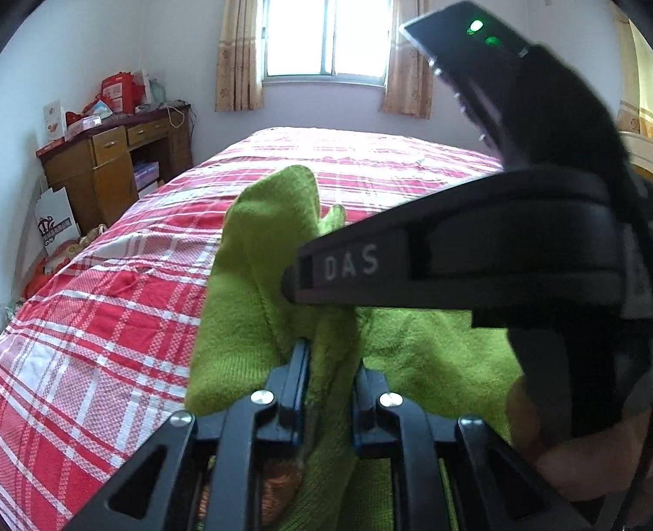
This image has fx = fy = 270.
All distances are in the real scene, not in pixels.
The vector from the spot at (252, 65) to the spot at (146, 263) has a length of 2.0 metres.
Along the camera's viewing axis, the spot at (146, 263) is 0.2 metres out.
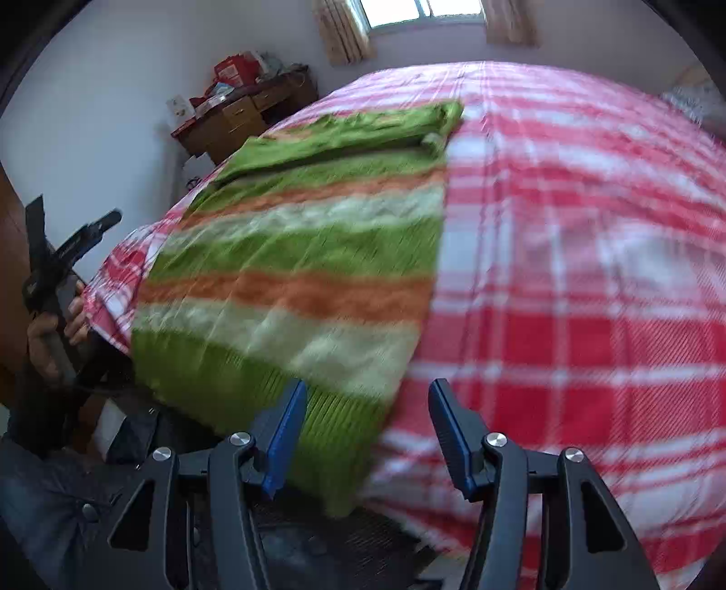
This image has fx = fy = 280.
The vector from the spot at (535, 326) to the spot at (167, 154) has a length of 2.3 metres.
